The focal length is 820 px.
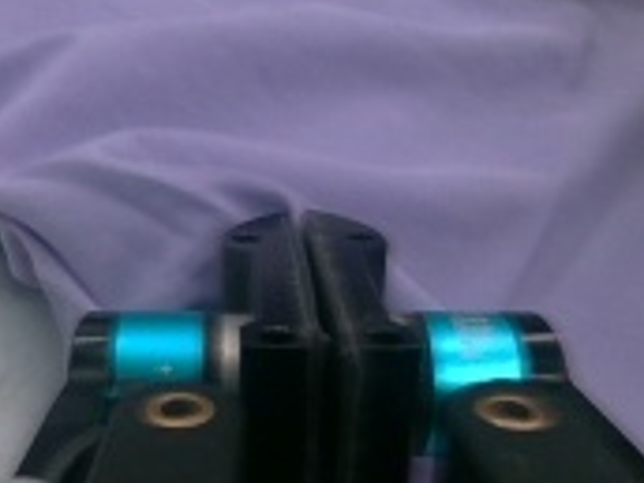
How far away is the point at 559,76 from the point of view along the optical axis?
203 millimetres

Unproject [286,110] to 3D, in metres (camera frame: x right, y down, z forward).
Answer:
(-0.008, -0.027, 0.171)

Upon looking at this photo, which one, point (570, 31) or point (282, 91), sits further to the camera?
point (570, 31)

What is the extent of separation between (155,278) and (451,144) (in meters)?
0.084

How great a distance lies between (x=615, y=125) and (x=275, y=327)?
0.135 metres

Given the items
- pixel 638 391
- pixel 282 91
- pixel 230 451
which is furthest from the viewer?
pixel 282 91

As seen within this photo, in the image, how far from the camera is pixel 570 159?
184 mm

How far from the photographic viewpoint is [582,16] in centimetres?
21.9

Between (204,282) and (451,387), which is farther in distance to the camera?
(204,282)

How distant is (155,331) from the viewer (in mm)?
85

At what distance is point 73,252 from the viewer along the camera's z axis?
0.120m

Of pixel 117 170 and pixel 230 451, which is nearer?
pixel 230 451

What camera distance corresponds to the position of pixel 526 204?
0.559ft

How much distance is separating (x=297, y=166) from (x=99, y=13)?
0.198 feet

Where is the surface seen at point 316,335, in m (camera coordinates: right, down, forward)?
(-0.001, 0.010, 0.085)

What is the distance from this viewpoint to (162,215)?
124 mm

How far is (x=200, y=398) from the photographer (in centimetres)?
7.4

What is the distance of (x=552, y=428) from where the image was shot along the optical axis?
0.073m

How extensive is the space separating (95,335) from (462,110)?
0.124 metres

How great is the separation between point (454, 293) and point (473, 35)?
7.4 cm

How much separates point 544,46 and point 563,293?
72mm

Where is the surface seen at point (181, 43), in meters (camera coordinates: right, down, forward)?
(-0.029, -0.041, 0.166)

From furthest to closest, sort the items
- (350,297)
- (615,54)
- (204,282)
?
1. (615,54)
2. (204,282)
3. (350,297)
